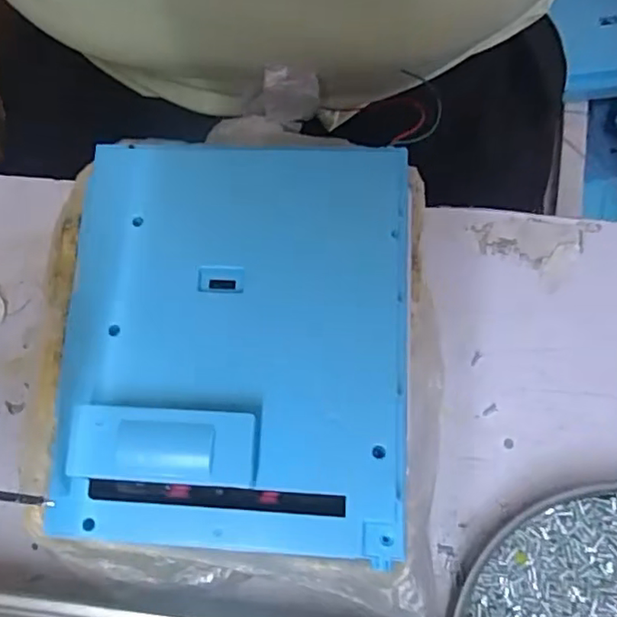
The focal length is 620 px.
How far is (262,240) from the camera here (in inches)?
9.23

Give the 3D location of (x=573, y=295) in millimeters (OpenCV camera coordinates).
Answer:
(119, -5, 296)

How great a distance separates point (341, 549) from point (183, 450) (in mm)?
63

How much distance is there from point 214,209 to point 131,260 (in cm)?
3.8

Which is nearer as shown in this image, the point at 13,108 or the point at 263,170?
the point at 263,170

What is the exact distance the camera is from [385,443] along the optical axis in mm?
210

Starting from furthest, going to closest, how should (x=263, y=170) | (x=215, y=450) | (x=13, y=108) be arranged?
(x=13, y=108)
(x=263, y=170)
(x=215, y=450)

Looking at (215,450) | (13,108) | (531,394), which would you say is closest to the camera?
(215,450)

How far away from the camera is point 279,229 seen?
237mm

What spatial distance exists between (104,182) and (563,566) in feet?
0.775

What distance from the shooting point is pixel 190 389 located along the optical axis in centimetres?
21.5

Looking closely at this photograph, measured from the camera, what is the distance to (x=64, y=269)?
247 millimetres

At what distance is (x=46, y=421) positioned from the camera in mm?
227

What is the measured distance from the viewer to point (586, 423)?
276 millimetres

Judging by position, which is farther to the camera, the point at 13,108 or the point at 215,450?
the point at 13,108

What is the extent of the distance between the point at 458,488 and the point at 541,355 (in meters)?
0.071

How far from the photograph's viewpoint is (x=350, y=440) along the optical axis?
20.9 cm

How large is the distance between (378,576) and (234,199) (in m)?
0.151

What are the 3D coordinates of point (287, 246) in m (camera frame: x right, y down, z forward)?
(-0.009, -0.023, 0.234)

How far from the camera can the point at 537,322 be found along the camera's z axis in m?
0.291

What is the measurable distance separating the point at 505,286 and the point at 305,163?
0.113m

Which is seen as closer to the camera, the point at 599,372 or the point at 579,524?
the point at 579,524

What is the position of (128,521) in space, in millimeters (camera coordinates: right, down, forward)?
(-62, 73, 200)
